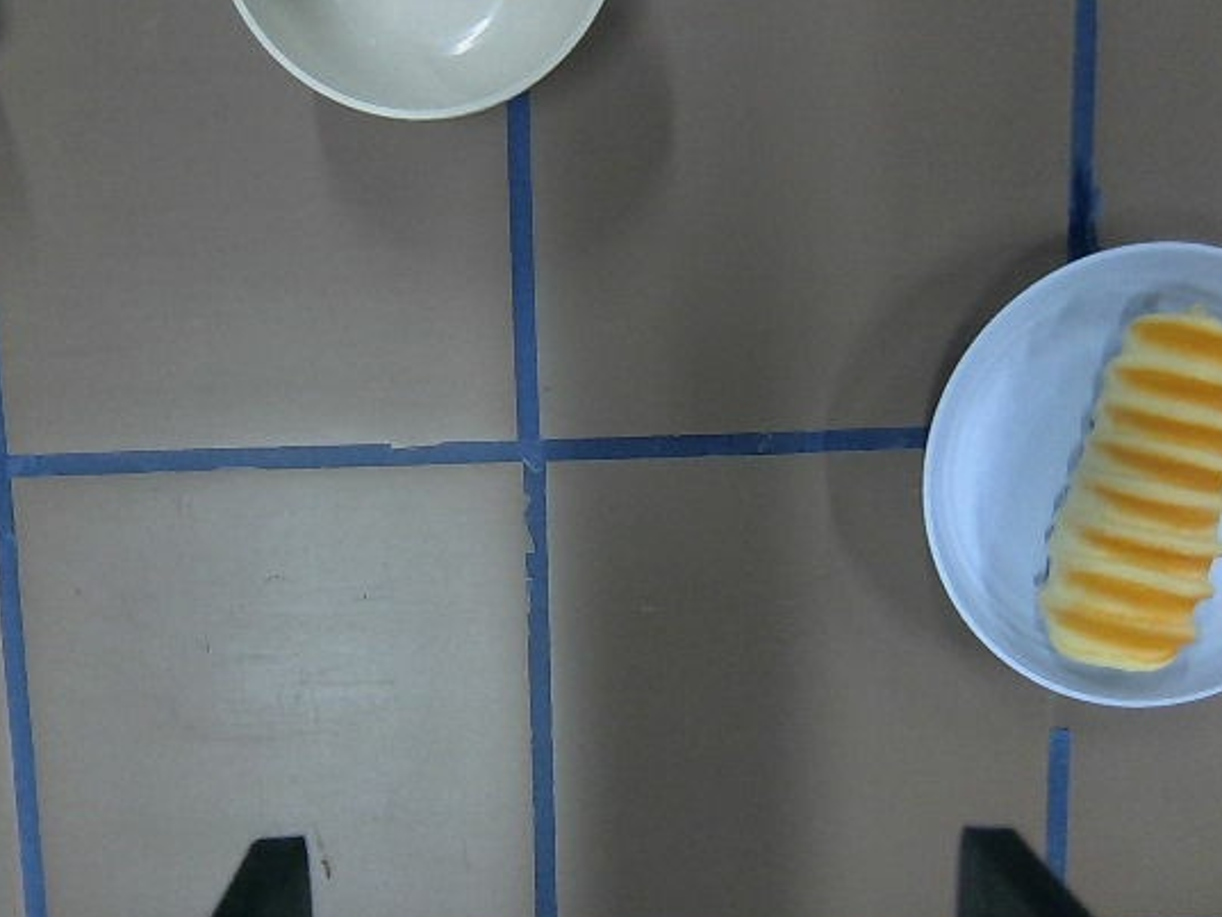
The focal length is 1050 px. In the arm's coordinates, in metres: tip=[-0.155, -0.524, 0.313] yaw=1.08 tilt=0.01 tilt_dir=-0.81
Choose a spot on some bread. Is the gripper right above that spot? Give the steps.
Bread: at (1138, 544)
Where the gripper would land: (575, 521)
Gap right in the picture ≈ 0.233 m
Gap up in the picture ≈ -0.006 m
Picture right, in the arm's axes = (cos(yaw), sin(yaw)) = (cos(1.08), sin(1.08)) = (0.471, 0.882)
Picture up, in the arm's axes = (-sin(yaw), cos(yaw)) = (-0.882, 0.471)
Move = gap right × picture right + gap up × picture up = 0.233 × (0.471, 0.882) + (-0.006) × (-0.882, 0.471) = (0.115, 0.203) m
Goal = tip + move = (-0.155, -0.524) + (0.115, 0.203) = (-0.040, -0.321) m
Length of the move = √(0.115² + 0.203²) = 0.233 m
Lined up (within 0.02 m)? 0.233 ≥ 0.02, so no
